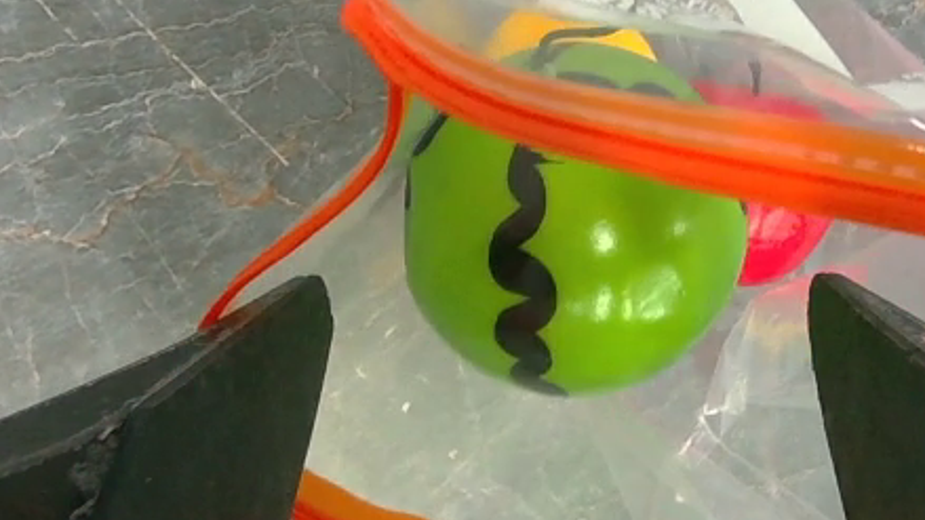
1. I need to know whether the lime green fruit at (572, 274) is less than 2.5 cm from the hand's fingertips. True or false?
True
